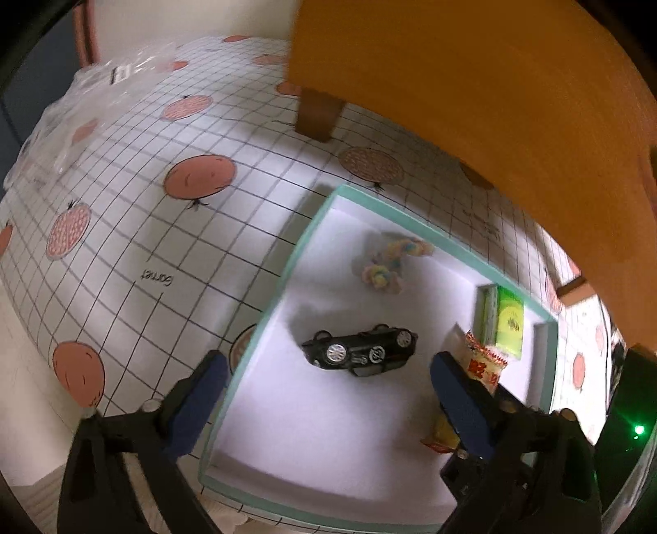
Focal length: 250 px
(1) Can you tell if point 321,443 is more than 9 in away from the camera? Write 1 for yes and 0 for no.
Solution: 0
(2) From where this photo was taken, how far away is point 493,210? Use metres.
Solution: 0.281 m
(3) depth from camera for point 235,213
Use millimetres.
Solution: 193 mm
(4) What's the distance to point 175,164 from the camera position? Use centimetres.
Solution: 19.9 cm
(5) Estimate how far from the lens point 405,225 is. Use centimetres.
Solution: 19.7 cm
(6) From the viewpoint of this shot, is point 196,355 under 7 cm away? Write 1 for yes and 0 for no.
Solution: 0
